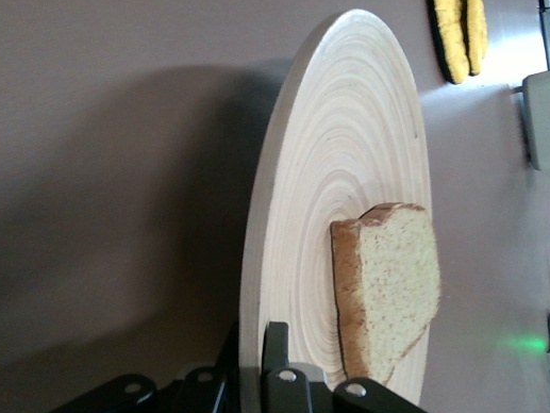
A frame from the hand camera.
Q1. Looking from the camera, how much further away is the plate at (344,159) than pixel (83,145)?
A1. Around 67 millimetres deeper.

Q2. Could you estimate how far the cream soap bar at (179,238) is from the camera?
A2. The camera can't see the cream soap bar from here.

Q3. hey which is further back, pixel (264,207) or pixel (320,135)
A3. Pixel (320,135) is farther.

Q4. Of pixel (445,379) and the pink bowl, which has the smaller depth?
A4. The camera can't see the pink bowl from here.

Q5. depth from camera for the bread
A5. Looks like 262 millimetres.

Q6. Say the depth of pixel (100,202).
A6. About 181 millimetres.

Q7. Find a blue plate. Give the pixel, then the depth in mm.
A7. I'd need a view that shows the blue plate, and this one doesn't.

